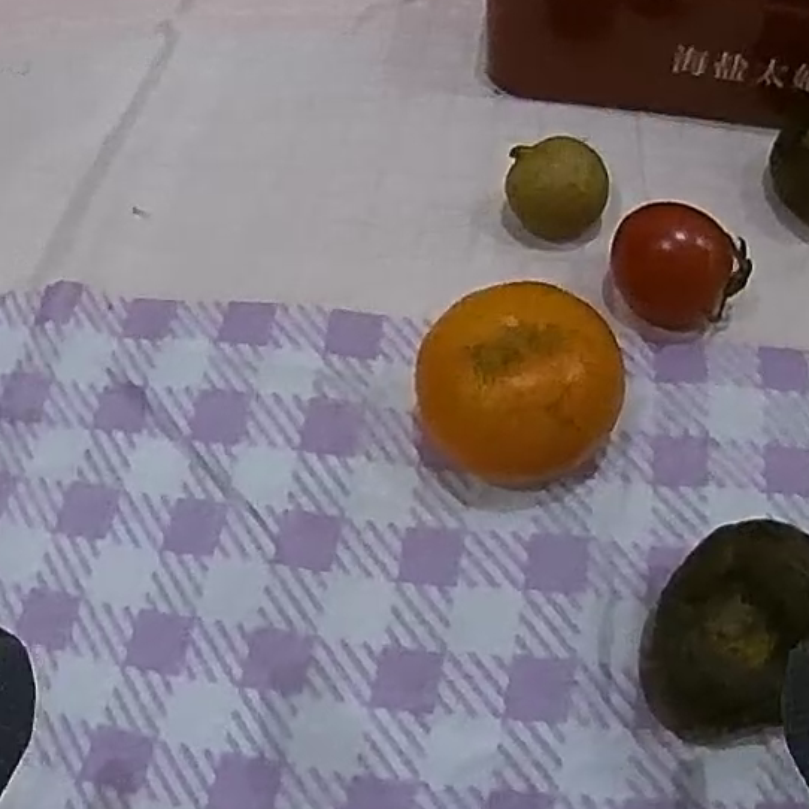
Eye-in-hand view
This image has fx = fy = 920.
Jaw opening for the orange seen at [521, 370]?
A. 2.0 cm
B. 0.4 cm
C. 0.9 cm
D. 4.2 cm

D.

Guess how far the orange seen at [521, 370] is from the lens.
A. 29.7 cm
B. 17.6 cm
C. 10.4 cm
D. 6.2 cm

B.

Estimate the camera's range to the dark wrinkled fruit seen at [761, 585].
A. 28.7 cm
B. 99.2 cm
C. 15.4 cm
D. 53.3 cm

C.

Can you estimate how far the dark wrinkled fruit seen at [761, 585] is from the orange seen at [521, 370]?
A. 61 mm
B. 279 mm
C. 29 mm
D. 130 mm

A.

